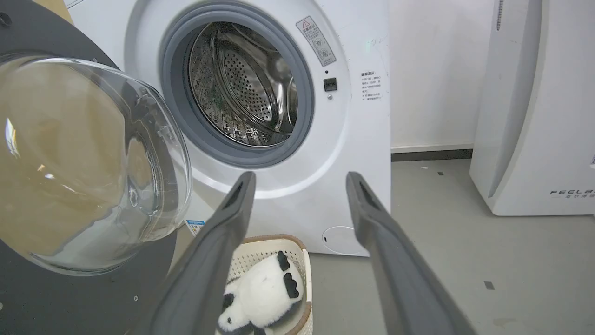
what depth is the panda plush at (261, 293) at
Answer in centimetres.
About 49.0 centimetres.
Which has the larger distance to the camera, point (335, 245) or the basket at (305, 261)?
Point (335, 245).
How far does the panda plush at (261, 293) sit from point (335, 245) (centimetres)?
About 22.8 centimetres.
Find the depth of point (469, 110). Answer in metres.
About 0.810 metres.
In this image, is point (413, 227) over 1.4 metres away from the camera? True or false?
False.
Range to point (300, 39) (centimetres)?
About 38.3 centimetres.
